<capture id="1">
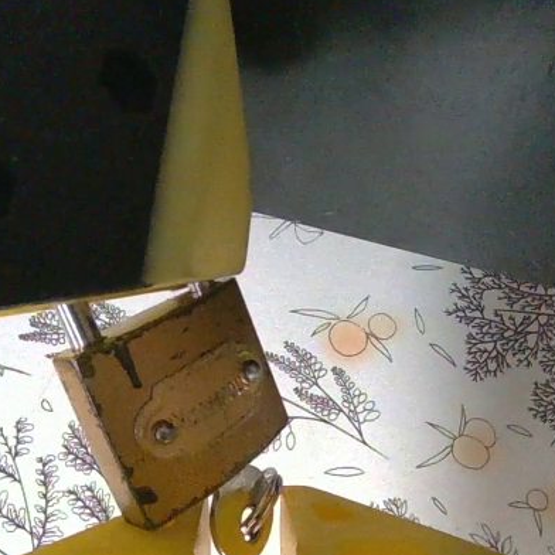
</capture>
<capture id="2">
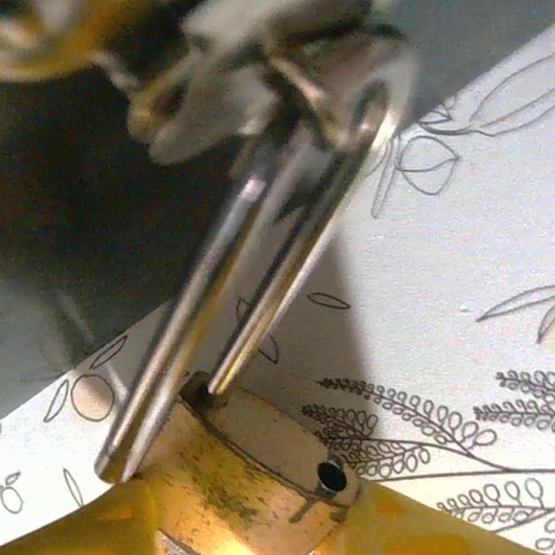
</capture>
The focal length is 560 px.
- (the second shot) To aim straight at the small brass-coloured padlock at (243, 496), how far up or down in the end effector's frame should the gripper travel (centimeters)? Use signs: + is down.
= -1.2
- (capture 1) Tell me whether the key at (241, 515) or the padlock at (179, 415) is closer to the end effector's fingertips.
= key
